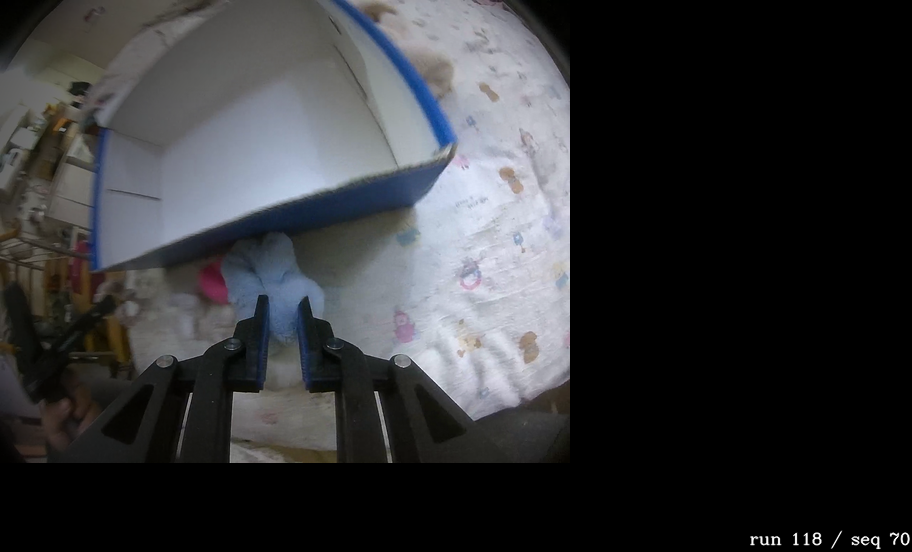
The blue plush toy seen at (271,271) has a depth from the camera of 0.13 meters.
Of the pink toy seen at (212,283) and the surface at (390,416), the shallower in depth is the surface at (390,416).
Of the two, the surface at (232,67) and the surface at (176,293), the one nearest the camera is the surface at (232,67).
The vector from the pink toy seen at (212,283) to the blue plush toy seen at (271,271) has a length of 0.08 meters.
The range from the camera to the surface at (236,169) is 0.24 meters.
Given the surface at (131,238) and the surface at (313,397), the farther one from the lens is the surface at (131,238).
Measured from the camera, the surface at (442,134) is 0.05 meters away.
